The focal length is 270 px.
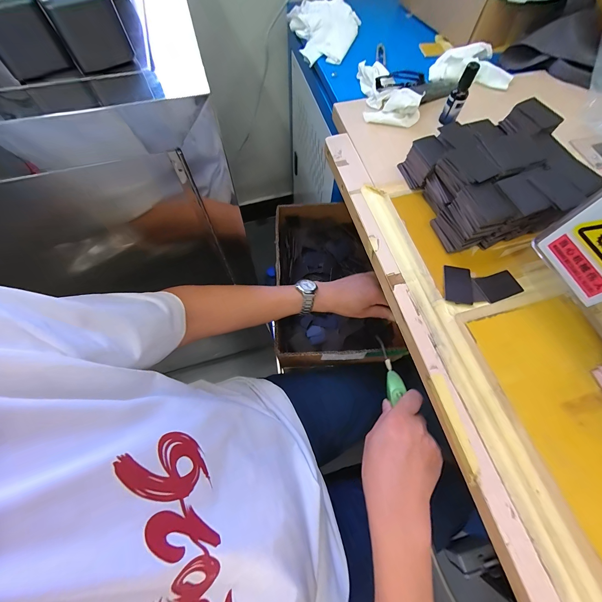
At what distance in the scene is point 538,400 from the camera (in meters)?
0.294

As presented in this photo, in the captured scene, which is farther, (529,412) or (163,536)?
(529,412)

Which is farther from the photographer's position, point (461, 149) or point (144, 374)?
point (461, 149)

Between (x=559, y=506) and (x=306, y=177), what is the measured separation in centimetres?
121.0

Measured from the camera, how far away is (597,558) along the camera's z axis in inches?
9.49

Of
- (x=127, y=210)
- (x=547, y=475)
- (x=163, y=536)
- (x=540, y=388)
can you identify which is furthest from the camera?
(x=127, y=210)

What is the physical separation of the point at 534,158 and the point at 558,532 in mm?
412

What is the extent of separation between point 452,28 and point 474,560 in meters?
1.072

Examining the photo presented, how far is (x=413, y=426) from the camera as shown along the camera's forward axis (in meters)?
0.324

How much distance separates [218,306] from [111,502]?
0.259m

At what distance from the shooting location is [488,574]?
1.510 feet

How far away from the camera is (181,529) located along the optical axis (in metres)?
0.203

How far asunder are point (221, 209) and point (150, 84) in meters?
0.233

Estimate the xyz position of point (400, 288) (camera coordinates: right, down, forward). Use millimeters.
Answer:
(132, -17, 360)

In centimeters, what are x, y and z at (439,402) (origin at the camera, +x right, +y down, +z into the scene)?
(15.7, 11.5, 30.6)

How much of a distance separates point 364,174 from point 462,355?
30.7 centimetres

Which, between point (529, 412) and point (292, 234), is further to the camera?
point (292, 234)

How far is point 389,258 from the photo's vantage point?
379mm

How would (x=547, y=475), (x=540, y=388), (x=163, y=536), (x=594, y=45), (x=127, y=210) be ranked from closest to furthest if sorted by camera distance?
(x=163, y=536) → (x=547, y=475) → (x=540, y=388) → (x=127, y=210) → (x=594, y=45)

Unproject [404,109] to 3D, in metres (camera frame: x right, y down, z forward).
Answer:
(0.184, -0.341, 0.482)

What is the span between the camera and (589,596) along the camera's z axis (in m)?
0.231

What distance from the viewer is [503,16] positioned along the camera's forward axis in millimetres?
564

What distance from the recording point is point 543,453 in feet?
0.909
